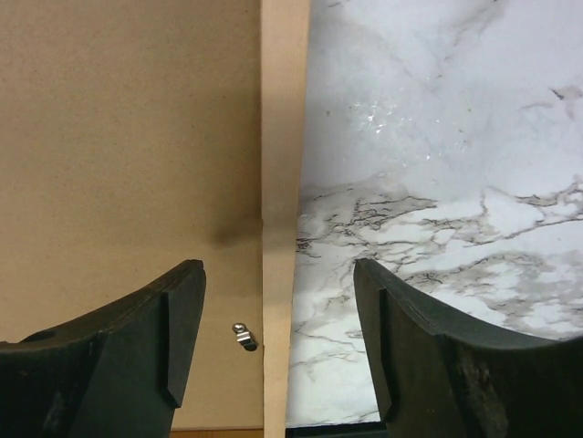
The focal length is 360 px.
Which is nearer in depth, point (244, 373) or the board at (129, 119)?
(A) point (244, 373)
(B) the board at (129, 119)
B

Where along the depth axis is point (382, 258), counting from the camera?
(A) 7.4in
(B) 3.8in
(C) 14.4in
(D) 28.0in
A

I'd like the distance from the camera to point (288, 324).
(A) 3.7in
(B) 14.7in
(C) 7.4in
C

